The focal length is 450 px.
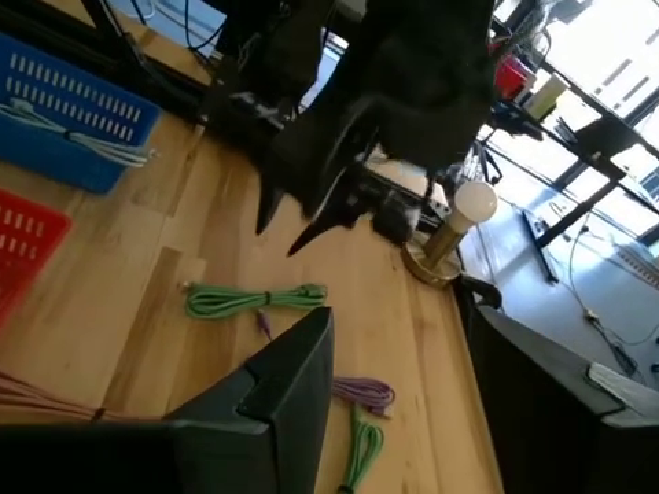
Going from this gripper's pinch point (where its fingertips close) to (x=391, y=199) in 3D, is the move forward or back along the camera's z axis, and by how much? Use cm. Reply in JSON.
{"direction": "forward", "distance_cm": 23.6}

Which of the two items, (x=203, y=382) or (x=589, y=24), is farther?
(x=589, y=24)

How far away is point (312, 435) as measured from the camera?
8.2cm

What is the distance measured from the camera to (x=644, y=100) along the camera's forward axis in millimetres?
3448

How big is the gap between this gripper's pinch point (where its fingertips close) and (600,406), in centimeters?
5.4

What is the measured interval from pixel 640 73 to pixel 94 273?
4.221 metres

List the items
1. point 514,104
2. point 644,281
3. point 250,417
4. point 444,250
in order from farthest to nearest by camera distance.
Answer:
1. point 644,281
2. point 514,104
3. point 444,250
4. point 250,417

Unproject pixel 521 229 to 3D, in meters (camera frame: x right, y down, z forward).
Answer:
(1.460, -0.131, 3.269)

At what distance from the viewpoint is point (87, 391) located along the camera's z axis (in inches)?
13.14

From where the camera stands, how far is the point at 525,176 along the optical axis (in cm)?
390.4

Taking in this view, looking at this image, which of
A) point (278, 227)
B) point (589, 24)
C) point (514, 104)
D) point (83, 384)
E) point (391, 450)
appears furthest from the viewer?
point (589, 24)

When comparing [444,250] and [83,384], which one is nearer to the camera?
[83,384]

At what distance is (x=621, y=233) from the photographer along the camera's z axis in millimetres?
4479

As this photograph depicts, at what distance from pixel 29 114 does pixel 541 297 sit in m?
2.843

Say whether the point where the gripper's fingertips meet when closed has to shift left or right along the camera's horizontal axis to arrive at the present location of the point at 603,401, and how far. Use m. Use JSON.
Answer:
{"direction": "right", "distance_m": 0.018}

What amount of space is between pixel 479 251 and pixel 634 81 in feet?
7.077

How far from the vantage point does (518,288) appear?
2639 millimetres

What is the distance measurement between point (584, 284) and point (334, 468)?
341.1cm

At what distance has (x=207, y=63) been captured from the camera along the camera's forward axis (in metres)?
0.696

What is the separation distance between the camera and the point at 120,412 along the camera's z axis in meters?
0.335

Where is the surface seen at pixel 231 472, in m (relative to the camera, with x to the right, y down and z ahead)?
(-0.010, 0.023, 0.046)

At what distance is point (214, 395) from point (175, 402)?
1.077 feet

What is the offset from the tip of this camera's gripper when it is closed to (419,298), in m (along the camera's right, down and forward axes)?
(0.106, 0.053, 0.502)

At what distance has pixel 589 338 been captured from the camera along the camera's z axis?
2705 millimetres

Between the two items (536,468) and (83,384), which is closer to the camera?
(536,468)

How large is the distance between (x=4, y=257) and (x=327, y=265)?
316 millimetres

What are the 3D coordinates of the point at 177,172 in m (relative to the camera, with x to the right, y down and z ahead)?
(-0.174, -0.086, 0.528)
